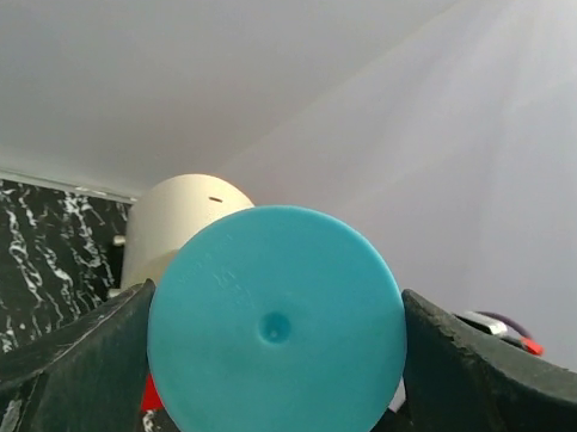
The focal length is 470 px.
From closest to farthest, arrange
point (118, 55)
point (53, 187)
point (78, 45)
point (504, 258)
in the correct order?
point (78, 45)
point (118, 55)
point (504, 258)
point (53, 187)

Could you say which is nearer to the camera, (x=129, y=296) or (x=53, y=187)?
(x=129, y=296)

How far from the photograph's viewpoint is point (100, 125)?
2.597ft

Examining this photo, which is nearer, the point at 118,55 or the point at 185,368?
the point at 185,368

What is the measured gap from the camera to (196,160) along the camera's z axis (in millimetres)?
1017

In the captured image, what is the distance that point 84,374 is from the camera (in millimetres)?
90

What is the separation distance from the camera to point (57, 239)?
0.765 metres

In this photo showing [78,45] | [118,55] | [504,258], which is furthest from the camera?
[504,258]

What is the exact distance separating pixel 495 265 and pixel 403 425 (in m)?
0.507

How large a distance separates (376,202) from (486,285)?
24.6cm

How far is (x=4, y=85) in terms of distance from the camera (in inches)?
24.99

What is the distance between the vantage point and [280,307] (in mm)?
136

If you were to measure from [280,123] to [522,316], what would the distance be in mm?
601

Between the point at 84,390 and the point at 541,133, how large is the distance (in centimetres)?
83.5

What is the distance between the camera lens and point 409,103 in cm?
89.7

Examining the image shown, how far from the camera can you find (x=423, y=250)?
0.838 meters

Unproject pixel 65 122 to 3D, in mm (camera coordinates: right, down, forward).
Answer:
(-357, -150, 745)

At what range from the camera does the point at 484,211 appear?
2.613 feet

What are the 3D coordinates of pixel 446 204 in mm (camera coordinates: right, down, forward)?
(278, -20, 831)

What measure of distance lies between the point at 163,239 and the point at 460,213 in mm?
503

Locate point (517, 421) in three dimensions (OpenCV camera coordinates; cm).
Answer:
(3.3, 3.0, 6.7)

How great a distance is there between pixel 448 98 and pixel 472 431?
2.813ft

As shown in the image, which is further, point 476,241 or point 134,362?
point 476,241
